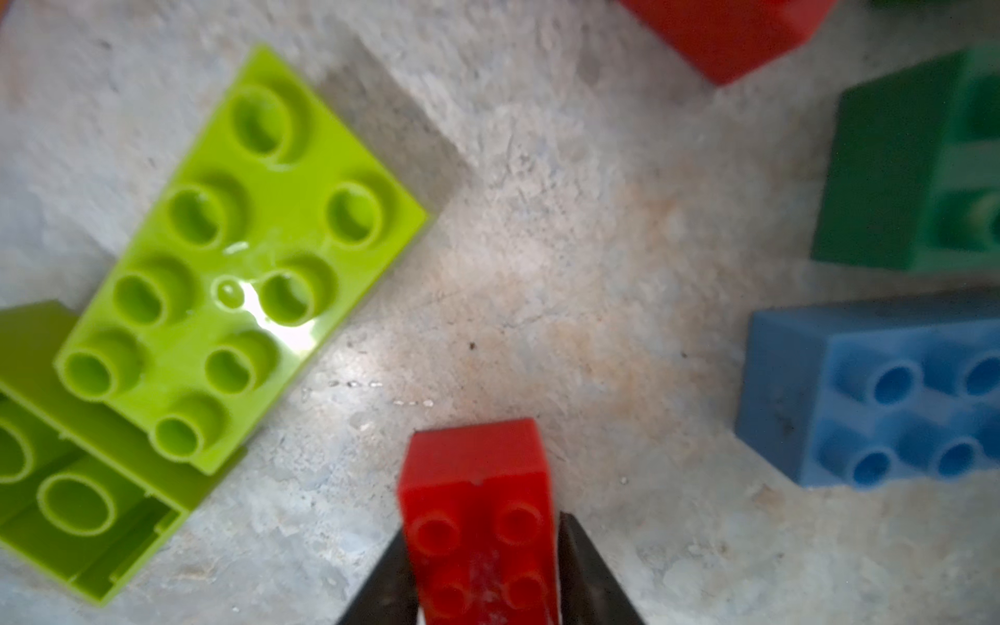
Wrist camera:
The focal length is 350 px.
If the arm picks up the lime brick near column 237, row 259 and sets it down on the red brick near column 473, row 475, is its sideways motion in the image rightward?
Answer:
yes
Which way should the wrist camera pan, right or left, to bring the lime brick near column 237, row 259 to the middle of the image?
Answer:
left
